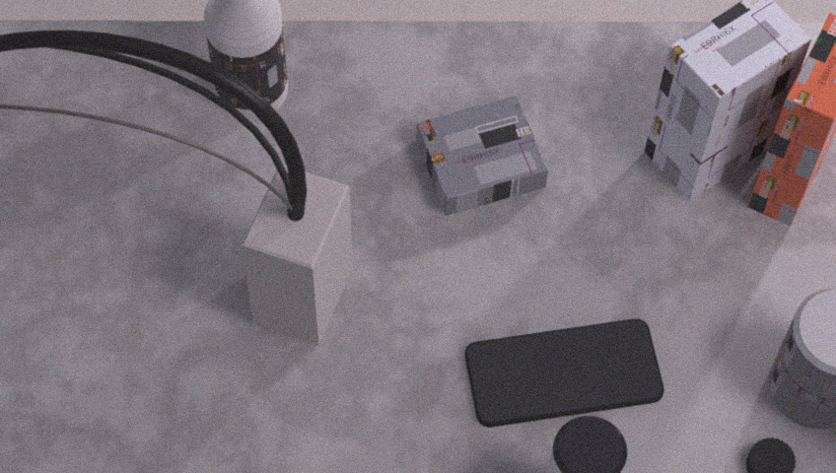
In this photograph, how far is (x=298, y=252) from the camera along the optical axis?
1.336 meters

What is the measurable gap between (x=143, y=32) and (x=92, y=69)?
0.191ft

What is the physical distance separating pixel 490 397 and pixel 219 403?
21.5cm

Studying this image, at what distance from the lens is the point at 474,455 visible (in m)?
1.408

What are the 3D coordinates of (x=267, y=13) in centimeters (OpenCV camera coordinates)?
(-12.2, -18.1, 145.5)

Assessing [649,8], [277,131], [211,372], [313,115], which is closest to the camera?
[277,131]

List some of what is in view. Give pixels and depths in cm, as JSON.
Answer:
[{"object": "box", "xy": [481, 155], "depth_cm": 150.4}]

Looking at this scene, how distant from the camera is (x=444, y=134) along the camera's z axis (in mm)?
1513

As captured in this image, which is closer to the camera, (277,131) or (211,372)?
(277,131)

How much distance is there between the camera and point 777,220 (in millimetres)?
1510

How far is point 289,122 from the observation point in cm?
155.2

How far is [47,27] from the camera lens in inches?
62.84

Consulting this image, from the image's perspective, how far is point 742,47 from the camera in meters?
1.401

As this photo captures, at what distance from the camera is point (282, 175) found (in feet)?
4.431

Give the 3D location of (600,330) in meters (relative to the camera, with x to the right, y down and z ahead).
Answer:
(0.148, 0.076, 1.452)

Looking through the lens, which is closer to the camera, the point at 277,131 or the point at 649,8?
the point at 277,131

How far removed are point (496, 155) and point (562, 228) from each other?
0.082 m

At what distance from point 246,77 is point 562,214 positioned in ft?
0.945
